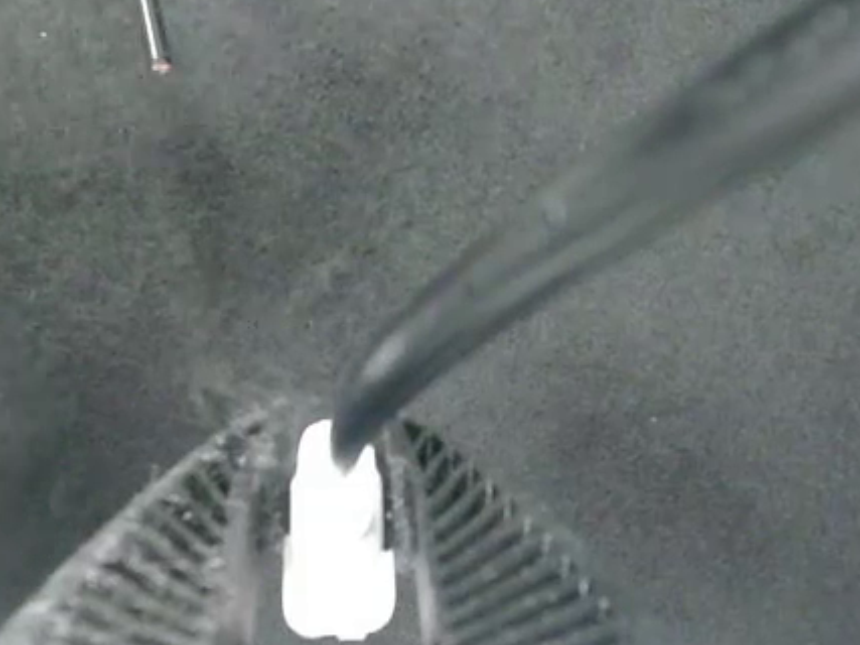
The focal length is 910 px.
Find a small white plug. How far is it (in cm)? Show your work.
Pixel: (335, 541)
Endpoints: (289, 530), (383, 530)
Span in pixels = 383 - 289 = 94 px
Physical span: about 1.2 cm
Depth = focal length * physical span / span in pixels = 910 * 1.2 / 94 = 11.6 cm
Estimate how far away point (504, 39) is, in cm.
22.5
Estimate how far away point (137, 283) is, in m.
0.210
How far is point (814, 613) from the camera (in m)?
0.226
